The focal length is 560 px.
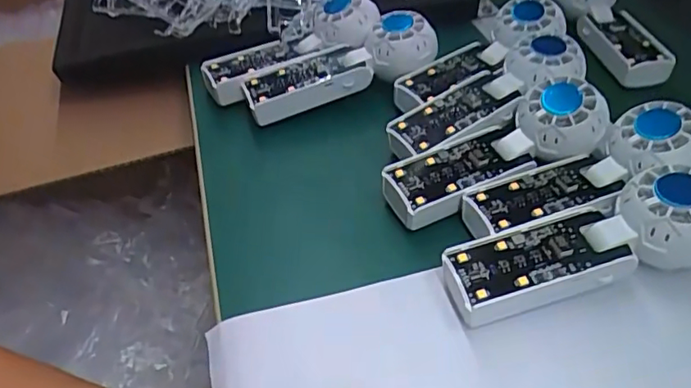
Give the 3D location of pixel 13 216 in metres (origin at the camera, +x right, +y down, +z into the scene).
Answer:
(-0.412, 0.028, 0.706)

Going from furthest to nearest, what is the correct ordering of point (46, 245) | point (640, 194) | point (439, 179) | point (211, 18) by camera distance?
point (46, 245) > point (211, 18) > point (439, 179) > point (640, 194)

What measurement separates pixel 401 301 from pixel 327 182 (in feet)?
0.567

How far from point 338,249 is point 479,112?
0.196 metres

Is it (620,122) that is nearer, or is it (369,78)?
(620,122)

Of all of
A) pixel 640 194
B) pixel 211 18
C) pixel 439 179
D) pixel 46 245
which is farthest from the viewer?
pixel 46 245

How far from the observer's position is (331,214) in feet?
1.710

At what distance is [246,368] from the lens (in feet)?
1.141

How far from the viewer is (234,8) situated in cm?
56.0

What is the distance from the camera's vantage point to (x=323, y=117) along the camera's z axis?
49.2cm

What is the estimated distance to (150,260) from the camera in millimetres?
784

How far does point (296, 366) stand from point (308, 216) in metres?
0.204

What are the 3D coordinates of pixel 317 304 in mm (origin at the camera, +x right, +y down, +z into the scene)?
(-17, 70, 355)

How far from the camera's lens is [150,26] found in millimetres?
591

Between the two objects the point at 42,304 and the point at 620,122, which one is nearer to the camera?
the point at 620,122

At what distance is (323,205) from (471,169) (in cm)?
16.4

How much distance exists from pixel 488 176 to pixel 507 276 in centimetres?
8.8

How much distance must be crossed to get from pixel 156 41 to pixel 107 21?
103mm

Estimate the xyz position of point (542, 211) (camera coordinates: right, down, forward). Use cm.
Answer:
(12.7, 1.1, 36.2)

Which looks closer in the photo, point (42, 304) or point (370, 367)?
point (370, 367)

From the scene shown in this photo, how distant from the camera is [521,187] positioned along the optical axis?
38.3 centimetres

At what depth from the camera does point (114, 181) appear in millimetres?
749

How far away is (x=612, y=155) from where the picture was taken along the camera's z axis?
0.392m
